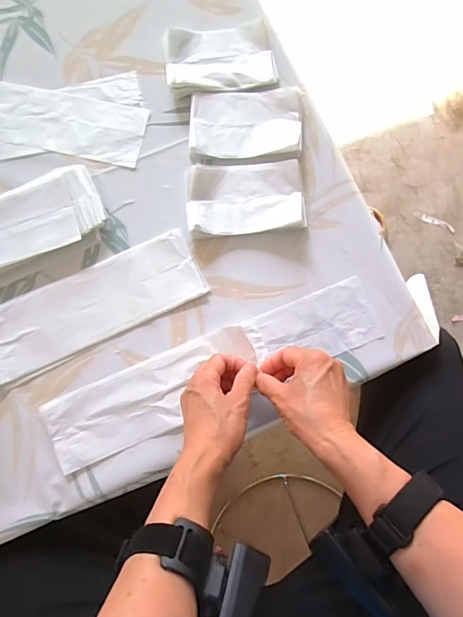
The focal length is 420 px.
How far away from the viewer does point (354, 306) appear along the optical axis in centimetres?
47.0

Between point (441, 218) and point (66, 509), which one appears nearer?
point (66, 509)

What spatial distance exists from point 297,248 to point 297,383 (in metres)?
0.173

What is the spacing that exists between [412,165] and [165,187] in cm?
69.5

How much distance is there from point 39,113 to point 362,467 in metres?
0.513

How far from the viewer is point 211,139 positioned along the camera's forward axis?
0.485 metres

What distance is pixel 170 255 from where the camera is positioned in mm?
480

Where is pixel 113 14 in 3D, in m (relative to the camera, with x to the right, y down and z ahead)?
(-0.146, -0.364, 0.526)

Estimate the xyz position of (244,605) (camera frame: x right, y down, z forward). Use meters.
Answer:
(0.009, 0.203, 0.291)

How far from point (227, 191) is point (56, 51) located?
27.1cm

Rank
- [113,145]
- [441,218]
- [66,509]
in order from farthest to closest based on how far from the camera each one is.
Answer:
[441,218], [113,145], [66,509]

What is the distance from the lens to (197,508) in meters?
0.314

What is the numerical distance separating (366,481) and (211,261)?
27.3 centimetres

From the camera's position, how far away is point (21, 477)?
17.69 inches

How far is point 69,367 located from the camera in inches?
18.36

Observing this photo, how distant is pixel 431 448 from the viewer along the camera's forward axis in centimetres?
45.5

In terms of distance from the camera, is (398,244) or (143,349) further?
(398,244)

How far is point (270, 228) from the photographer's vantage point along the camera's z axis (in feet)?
1.550

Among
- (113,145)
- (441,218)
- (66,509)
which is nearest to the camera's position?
(66,509)

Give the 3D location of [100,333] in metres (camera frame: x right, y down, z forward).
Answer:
(-0.144, 0.028, 0.469)

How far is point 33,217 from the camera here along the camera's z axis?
0.474m

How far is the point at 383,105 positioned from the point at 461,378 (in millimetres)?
774

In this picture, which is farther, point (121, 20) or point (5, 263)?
point (121, 20)
